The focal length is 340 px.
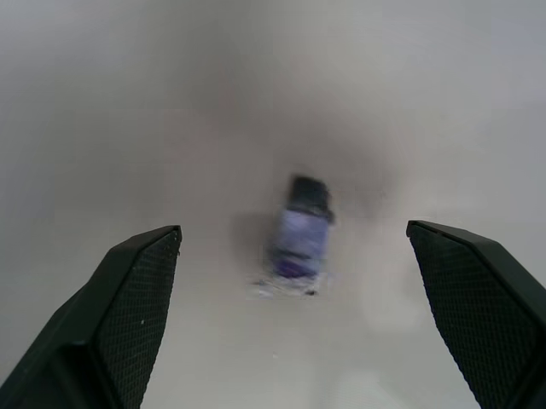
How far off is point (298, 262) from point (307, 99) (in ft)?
0.183

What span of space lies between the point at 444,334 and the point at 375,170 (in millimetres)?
54

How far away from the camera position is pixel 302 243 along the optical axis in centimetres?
10.1

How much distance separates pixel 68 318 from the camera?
0.190 ft

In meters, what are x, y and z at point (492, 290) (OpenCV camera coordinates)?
(0.044, 0.017, 0.065)

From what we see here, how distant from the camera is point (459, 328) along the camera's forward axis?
76 mm

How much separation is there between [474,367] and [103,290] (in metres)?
0.077

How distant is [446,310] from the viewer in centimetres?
8.1

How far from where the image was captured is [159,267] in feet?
0.275

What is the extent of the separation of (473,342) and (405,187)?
0.180 ft

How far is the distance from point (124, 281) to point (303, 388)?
82 mm

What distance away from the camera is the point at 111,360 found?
0.059 meters

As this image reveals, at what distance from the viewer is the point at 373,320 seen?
0.112 m

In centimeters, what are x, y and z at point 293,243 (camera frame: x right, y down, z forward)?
(0.8, 1.2, 10.1)

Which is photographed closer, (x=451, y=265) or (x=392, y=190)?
(x=451, y=265)

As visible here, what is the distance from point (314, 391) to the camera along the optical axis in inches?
4.59

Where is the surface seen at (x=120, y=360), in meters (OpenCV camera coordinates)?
(-0.028, 0.030, 0.063)

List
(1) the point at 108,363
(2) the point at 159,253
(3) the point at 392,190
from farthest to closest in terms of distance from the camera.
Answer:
(3) the point at 392,190 > (2) the point at 159,253 > (1) the point at 108,363

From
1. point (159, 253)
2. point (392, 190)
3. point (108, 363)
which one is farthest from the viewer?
point (392, 190)

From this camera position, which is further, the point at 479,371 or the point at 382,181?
the point at 382,181

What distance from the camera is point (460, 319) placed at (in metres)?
0.075
